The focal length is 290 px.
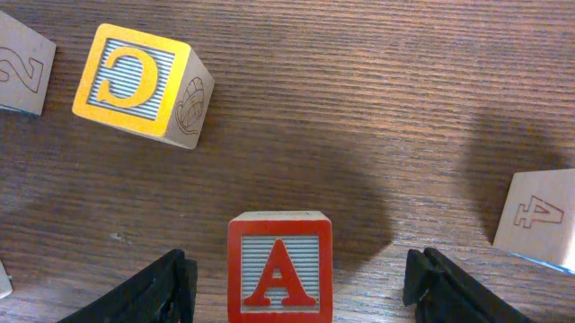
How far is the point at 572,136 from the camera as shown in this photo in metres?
0.12

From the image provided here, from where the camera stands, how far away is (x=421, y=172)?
0.12m

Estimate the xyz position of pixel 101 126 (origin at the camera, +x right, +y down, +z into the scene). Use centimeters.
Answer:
(-7.5, -1.4, 11.9)

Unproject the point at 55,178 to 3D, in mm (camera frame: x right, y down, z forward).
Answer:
(-94, 7, 118)

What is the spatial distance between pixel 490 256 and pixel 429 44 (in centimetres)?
8.9

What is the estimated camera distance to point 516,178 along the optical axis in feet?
0.37

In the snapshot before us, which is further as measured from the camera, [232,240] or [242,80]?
[242,80]

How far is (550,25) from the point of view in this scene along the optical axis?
12.2 centimetres

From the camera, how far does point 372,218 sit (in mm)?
115

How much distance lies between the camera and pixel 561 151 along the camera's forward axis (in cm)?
11.6

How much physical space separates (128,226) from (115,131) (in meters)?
0.04

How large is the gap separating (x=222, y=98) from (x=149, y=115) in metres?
0.04

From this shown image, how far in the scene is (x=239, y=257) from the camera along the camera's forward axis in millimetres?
82

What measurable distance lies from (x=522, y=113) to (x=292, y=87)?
95 millimetres

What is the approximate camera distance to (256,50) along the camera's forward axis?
0.12 meters

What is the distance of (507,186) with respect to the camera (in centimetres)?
11.5

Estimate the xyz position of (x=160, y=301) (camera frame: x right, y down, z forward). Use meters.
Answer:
(-0.031, 0.035, 0.072)

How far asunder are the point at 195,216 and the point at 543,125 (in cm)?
14.6

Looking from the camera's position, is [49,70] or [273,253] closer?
[273,253]

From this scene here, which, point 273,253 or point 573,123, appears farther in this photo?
point 573,123
